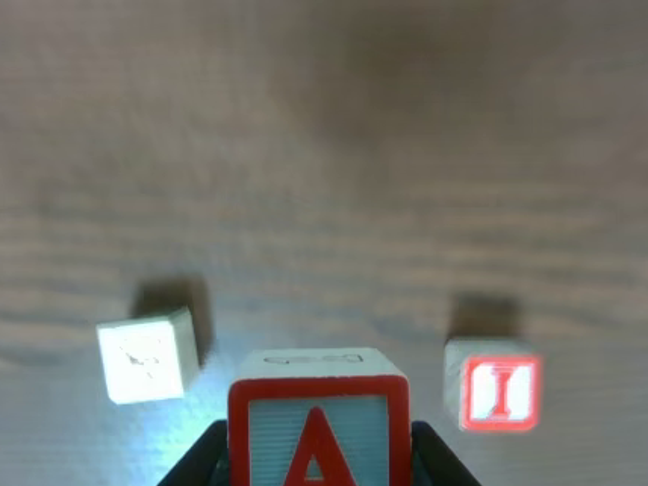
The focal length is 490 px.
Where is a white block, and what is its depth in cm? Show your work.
Position in the image: (149, 361)
Endpoints: (142, 319), (156, 399)
Apparent span = sqrt((156 - 142)^2 + (399 - 319)^2) = 81 px
Real span: about 3.3 cm
Depth = focal length * real span / apparent span = 490 * 3.3 / 81 = 20.0 cm
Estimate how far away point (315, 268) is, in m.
0.221
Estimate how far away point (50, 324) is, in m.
0.224
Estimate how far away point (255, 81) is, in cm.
21.5
